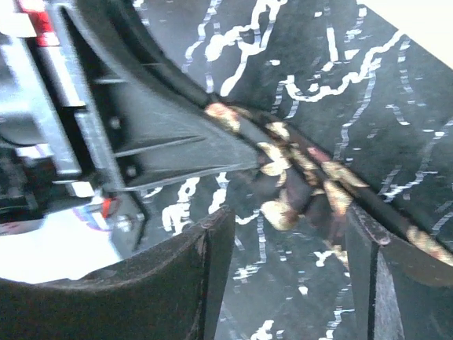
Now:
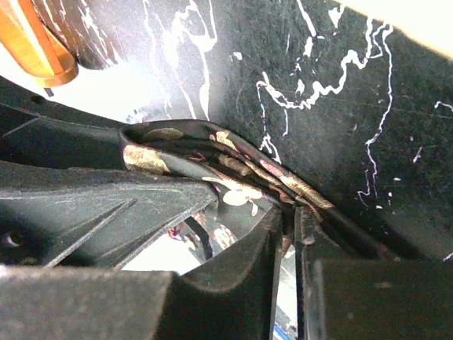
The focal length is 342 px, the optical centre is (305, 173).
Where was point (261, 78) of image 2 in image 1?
[285, 78]
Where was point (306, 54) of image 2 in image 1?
[323, 70]
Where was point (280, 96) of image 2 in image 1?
[298, 91]
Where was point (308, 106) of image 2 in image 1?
[314, 100]
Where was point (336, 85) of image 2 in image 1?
[336, 90]
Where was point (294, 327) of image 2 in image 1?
hidden
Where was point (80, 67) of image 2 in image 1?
hidden
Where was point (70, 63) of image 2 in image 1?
hidden
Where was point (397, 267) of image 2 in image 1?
on the gripper
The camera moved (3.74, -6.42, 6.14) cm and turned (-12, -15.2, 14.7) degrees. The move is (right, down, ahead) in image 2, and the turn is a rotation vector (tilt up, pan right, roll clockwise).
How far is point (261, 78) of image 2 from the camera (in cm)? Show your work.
In image 1: (285, 78)
Lens distortion: small
Without the rotation = (285, 78) rotated by (12, 15.2, -14.7) degrees = (342, -9)
Shift in y = -9 - 78 = -87 px
Pixels from centre = -9 - 173 = -182 px
Depth = (focal length × move down - pixels from centre × move ahead) / shift = (342 × (-6.42) - (-182) × 6.14) / (-87) = (-2195.64 - (-1117.48)) / (-87) = -1078.16 / (-87) = 12.4 cm
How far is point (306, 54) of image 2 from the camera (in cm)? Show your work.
In image 1: (323, 70)
Lens distortion: small
Without the rotation = (323, 70) rotated by (12, 15.2, -14.7) degrees = (382, -35)
Shift in y = -35 - 54 = -89 px
Pixels from centre = -35 - 173 = -208 px
Depth = (focal length × move down - pixels from centre × move ahead) / shift = (342 × (-6.42) - (-208) × 6.14) / (-89) = (-2195.64 - (-1277.12)) / (-89) = -918.52 / (-89) = 10.3 cm
